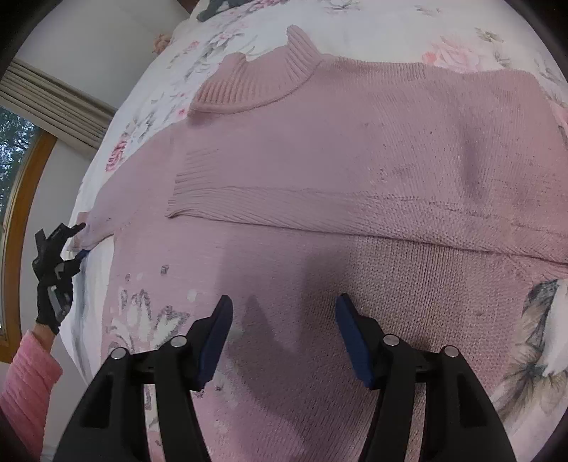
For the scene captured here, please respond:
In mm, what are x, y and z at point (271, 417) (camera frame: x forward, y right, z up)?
(108, -8, -114)

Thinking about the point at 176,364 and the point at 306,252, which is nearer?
the point at 176,364

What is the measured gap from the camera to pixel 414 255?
99 mm

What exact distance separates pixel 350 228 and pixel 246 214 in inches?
3.18

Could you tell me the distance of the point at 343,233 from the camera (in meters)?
0.123

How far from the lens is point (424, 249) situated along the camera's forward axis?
97mm

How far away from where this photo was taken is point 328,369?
4.09 inches

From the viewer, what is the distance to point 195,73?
1.094ft

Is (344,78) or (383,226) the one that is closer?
(383,226)

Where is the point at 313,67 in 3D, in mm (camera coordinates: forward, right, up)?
(167, 30, 175)

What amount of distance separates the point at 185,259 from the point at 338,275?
139mm

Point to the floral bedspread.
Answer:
[462,46]

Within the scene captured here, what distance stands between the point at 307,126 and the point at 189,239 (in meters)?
0.145

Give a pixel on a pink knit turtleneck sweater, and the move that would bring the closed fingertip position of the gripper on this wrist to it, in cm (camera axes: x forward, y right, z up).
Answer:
[355, 149], offset (0.3, 4.7, 9.8)

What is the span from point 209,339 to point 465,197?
14.8 cm

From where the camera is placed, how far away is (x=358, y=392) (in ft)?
0.299

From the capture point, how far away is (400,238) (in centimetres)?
10.4

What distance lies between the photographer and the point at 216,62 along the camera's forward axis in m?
0.304

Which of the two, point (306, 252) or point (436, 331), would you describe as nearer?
point (436, 331)
